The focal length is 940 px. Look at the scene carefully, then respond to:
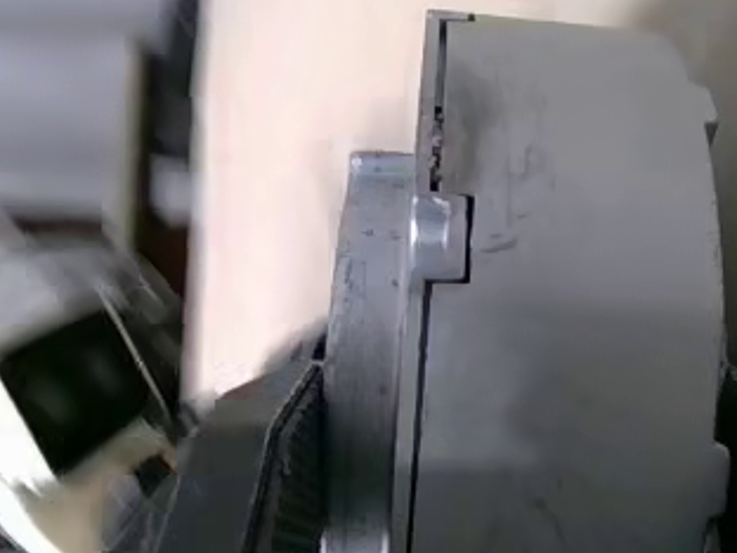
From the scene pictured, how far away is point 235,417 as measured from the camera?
0.269ft

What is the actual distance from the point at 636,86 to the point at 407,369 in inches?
1.50

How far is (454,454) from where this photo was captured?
0.077m

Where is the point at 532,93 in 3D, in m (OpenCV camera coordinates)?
(0.016, -0.018, 0.091)

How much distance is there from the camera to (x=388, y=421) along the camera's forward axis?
8.7cm

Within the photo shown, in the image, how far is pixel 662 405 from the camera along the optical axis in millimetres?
76

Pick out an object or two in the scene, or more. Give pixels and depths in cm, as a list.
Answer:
- lid (374, 405): 8.8 cm
- housing (570, 431): 7.7 cm

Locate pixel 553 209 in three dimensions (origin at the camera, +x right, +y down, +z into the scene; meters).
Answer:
(0.016, -0.006, 0.082)

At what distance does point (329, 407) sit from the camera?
0.293ft

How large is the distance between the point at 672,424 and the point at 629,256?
15mm

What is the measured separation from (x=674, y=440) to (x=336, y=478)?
0.102 feet

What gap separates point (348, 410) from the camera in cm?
8.9

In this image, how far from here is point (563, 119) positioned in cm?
8.9

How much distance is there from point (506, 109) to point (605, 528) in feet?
0.128

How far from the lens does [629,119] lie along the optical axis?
0.089 meters
